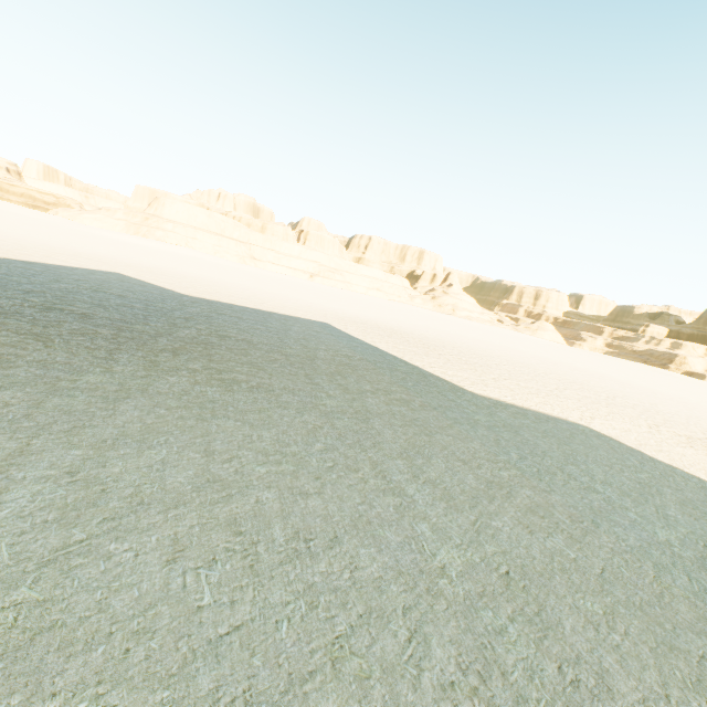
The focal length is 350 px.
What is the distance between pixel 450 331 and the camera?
117 ft

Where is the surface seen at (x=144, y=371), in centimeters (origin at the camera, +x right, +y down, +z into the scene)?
(-346, 30, 585)

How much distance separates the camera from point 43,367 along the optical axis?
200 inches

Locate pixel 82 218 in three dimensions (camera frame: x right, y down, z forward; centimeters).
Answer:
(-5131, -2560, 6688)

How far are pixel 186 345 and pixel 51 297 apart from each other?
4369 millimetres

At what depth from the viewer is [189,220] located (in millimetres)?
75250

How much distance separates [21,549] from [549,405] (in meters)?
12.5

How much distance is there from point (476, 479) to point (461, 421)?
101 inches

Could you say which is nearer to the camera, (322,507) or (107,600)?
(107,600)

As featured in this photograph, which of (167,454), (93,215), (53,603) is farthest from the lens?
(93,215)

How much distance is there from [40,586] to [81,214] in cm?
8750

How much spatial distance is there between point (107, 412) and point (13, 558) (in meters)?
2.26

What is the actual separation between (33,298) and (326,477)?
9.12 m

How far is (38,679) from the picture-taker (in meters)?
1.73

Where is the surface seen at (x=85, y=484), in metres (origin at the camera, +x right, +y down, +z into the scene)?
(-2.33, 1.14, 3.07)

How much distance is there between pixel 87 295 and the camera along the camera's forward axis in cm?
1044

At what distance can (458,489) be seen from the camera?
460 cm

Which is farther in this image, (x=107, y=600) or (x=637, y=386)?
(x=637, y=386)

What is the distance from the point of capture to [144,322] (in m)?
9.04

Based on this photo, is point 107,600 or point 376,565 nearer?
point 107,600

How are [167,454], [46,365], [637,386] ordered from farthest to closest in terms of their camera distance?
1. [637,386]
2. [46,365]
3. [167,454]

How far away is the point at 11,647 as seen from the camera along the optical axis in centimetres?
183

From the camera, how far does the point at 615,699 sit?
2.36 metres
